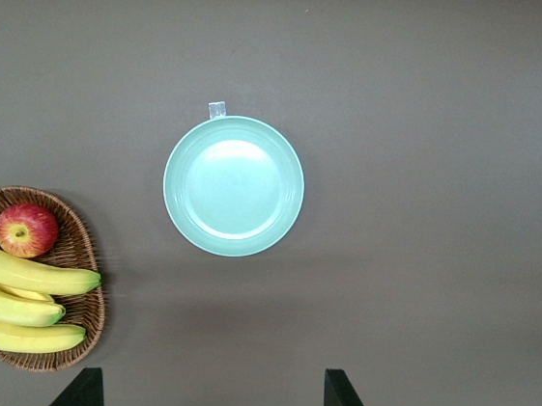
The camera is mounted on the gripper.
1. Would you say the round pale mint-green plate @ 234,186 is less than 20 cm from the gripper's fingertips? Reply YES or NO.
NO
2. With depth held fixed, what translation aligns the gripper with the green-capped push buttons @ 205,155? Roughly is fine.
This photo doesn't show any green-capped push buttons.
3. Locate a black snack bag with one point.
I can't answer that: there isn't a black snack bag in the photo.
